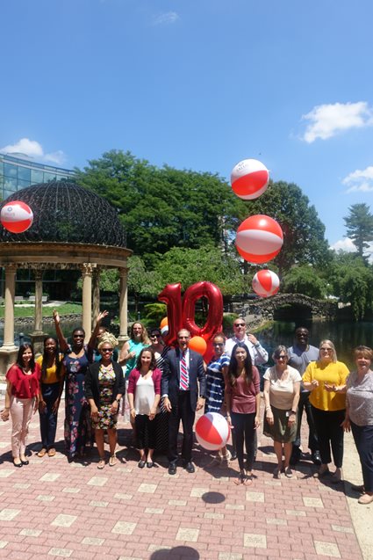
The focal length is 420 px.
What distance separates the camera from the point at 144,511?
4566mm

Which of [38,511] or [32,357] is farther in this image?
[32,357]

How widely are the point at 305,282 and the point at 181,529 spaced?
42.3 m

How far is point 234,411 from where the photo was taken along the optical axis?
17.6 ft

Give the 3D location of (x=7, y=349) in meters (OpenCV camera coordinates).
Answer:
(-5.10, 1.98, 12.01)

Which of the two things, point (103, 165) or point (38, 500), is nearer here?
point (38, 500)

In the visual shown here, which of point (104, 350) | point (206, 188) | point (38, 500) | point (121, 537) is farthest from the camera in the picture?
point (206, 188)

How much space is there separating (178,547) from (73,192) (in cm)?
1152

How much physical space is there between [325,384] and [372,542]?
1.74 m

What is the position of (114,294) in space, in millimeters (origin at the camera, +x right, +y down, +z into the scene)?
(-7421, 1448, 43469)

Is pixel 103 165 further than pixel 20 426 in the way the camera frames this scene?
Yes

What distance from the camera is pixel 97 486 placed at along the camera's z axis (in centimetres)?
514

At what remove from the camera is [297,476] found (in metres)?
5.52

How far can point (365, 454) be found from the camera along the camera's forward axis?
4895 millimetres

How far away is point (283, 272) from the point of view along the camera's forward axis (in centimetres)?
4881

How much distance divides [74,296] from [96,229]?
3172cm

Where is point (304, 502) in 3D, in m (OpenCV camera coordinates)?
(1.35, 2.52, 4.79)

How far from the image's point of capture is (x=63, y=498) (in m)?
4.82

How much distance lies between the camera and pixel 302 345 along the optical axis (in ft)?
19.7

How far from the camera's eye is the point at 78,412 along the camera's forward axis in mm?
5949

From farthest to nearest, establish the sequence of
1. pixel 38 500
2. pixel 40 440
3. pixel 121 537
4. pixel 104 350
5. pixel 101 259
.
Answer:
pixel 101 259 → pixel 40 440 → pixel 104 350 → pixel 38 500 → pixel 121 537

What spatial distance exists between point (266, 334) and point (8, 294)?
25.4 meters

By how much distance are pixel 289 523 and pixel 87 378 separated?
9.75ft
